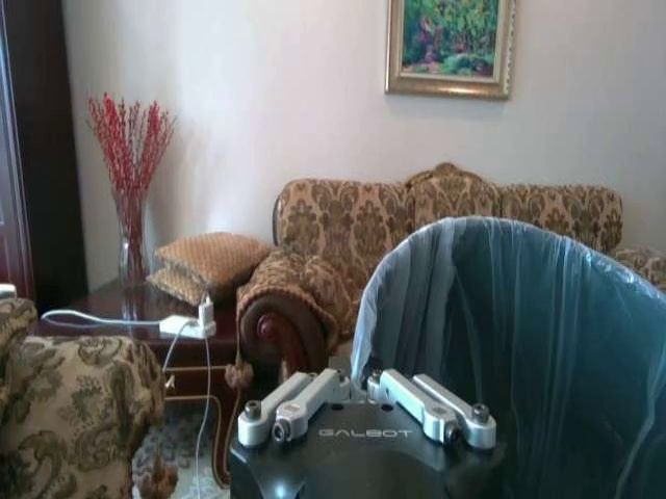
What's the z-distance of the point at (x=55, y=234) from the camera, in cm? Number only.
173.1
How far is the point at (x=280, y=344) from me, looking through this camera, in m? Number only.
1.226
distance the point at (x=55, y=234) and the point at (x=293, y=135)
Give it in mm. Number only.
1316
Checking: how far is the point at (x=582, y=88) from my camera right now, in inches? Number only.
87.0
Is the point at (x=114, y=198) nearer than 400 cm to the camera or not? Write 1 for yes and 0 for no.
1
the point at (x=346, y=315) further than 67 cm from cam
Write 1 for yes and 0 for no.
1
